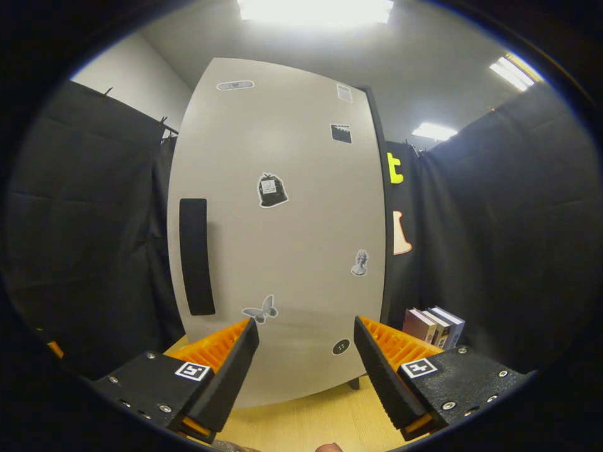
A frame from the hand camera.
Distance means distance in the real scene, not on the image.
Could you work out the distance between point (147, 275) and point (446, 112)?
150.4 inches
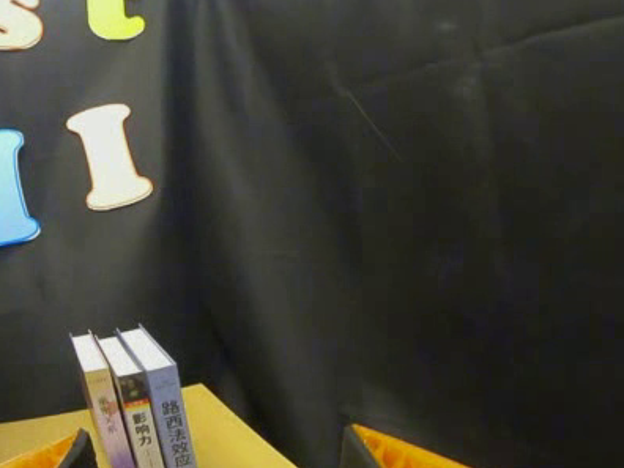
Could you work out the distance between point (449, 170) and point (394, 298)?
10.8 inches
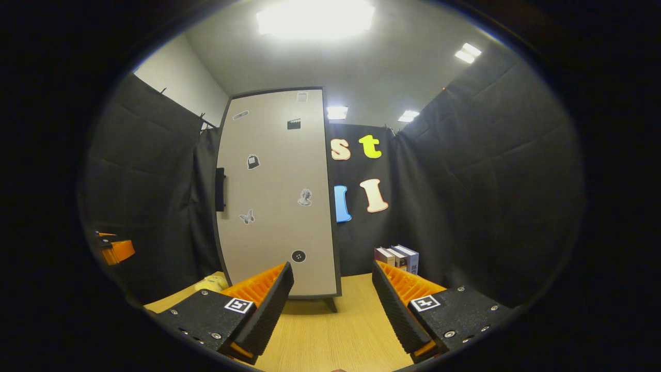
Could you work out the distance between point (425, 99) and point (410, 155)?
97.9 inches
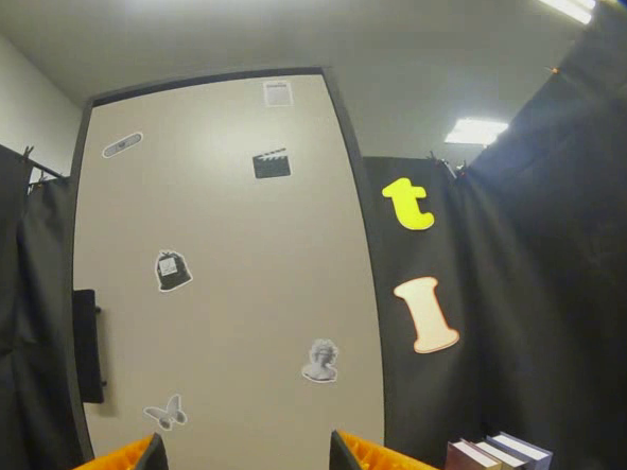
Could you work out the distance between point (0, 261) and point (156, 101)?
47.9 inches
